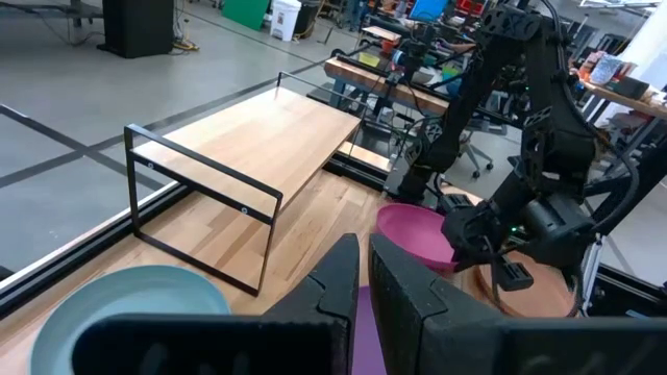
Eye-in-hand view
1. checking depth order, point column 431, row 302 or point column 638, row 110 nearer the camera?
a. point column 431, row 302 b. point column 638, row 110
a. point column 431, row 302
2. I want to know how far point column 642, row 123 is from the camera.
a. 18 feet b. 11 feet
b. 11 feet
3. How far does point column 25, row 176 lie from the point of view of this shot?
a. 11 feet b. 6 feet
b. 6 feet
4. Point column 627, row 110 to point column 642, row 123, how far? Round it.
1 foot.
5. Please tell me the depth of point column 627, row 110 as seen from the camera.
a. 12 feet b. 78 feet c. 22 feet d. 42 feet
a. 12 feet
6. Find which of point column 490, row 130 and point column 624, row 38 lies farther from the camera.
a. point column 490, row 130 b. point column 624, row 38
b. point column 624, row 38
7. How far do you reckon point column 624, row 38 is from point column 638, row 110?
a. 2 feet b. 4 feet c. 3 feet
b. 4 feet
8. In the actual world, point column 25, row 176 is how far from point column 490, row 130?
a. 21 feet b. 38 feet c. 11 feet d. 6 feet
c. 11 feet
